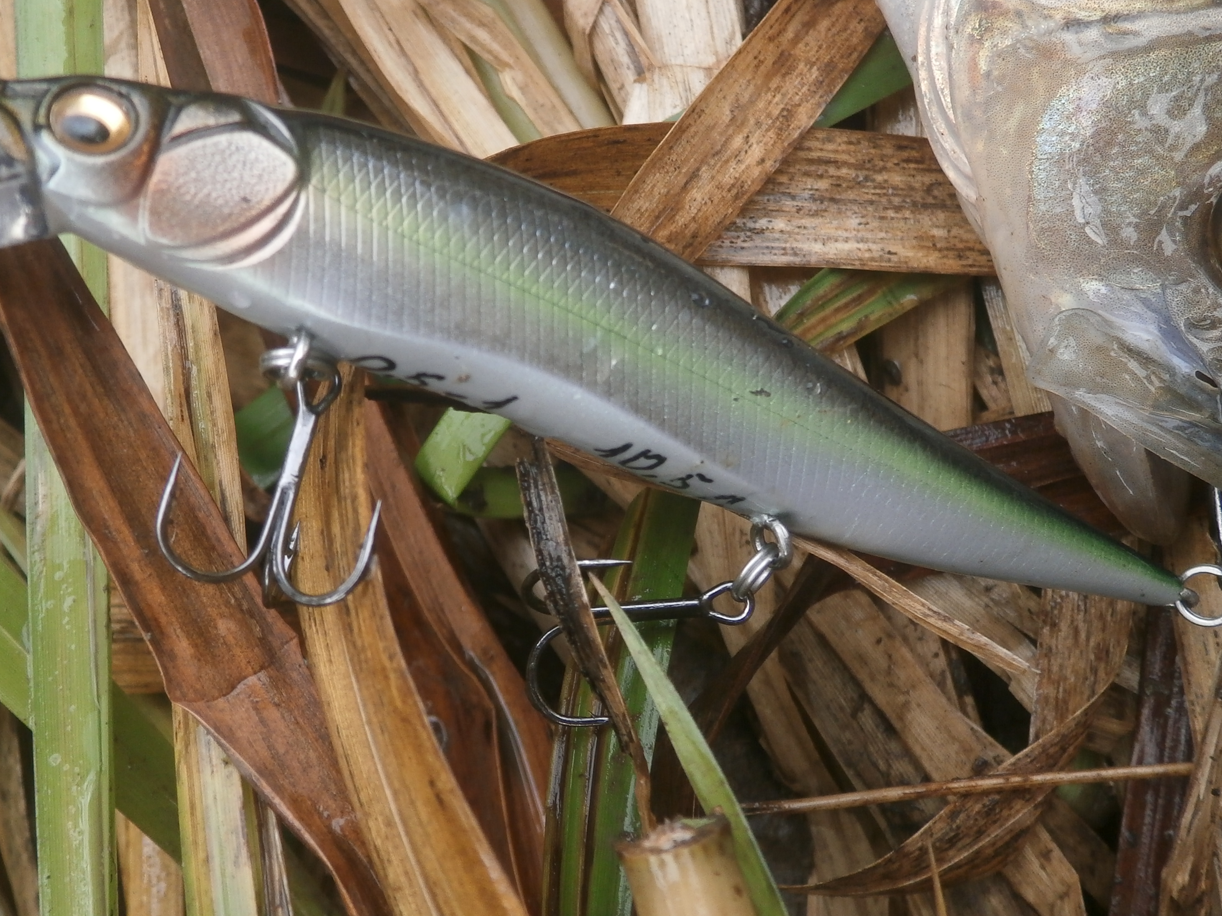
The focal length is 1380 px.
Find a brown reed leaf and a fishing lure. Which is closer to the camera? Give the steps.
Brown reed leaf: pixel (795, 197), depth ≈ 13.3 cm
Fishing lure: pixel (481, 310), depth ≈ 9.3 cm
Depths: 9.3 < 13.3
Answer: fishing lure
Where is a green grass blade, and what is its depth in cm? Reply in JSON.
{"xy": [140, 729], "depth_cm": 11.5}
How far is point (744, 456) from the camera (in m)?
0.104
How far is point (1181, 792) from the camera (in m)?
0.126
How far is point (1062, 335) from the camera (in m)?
0.109
